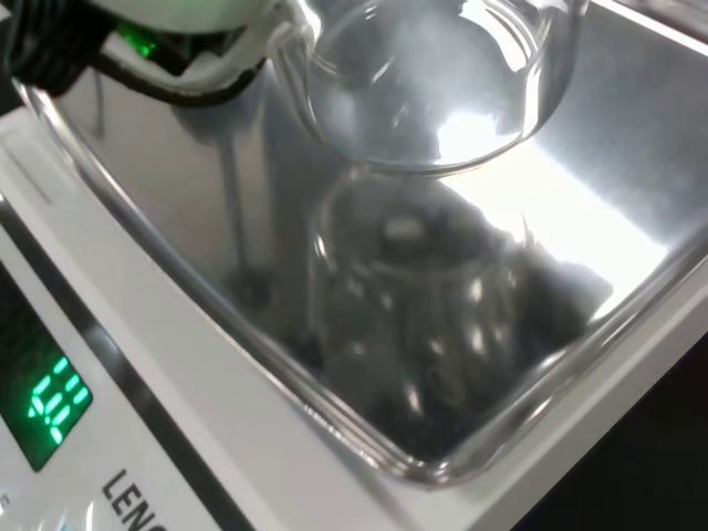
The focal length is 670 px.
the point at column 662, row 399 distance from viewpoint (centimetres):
19.8
